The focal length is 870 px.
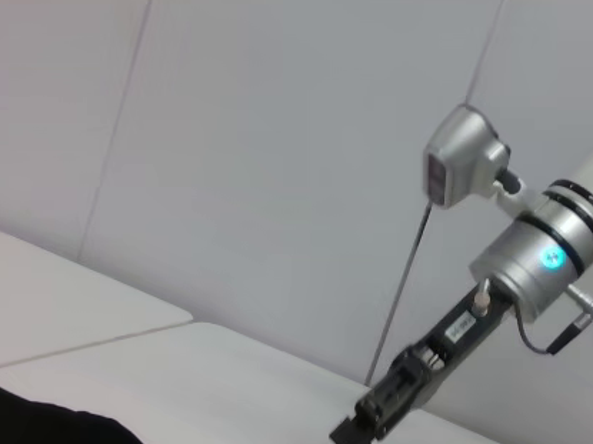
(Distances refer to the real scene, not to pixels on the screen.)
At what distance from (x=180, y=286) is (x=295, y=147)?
7.60 inches

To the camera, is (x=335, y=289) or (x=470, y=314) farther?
(x=335, y=289)

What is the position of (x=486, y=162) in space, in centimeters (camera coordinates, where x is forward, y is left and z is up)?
(58.6, -12.6, 4.0)

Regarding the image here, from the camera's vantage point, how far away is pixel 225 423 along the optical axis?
2.108ft

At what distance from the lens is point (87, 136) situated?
0.945 meters

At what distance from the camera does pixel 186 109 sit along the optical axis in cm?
90.7

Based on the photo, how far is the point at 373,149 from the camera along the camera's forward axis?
845 millimetres

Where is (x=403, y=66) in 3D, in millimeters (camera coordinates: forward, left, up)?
(834, -101, 147)

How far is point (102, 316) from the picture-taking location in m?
0.806

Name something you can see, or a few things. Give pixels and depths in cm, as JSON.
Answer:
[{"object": "pale panelled wall", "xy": [256, 84], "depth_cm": 88.1}]

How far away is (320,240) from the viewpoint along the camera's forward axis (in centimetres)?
86.6

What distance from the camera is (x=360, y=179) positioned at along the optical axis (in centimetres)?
85.0

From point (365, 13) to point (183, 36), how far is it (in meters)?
0.191

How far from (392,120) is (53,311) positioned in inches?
14.25

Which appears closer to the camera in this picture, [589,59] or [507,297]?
[507,297]

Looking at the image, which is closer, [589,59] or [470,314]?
[470,314]

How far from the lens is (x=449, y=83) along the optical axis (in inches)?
32.32

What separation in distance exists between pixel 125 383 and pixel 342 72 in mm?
375
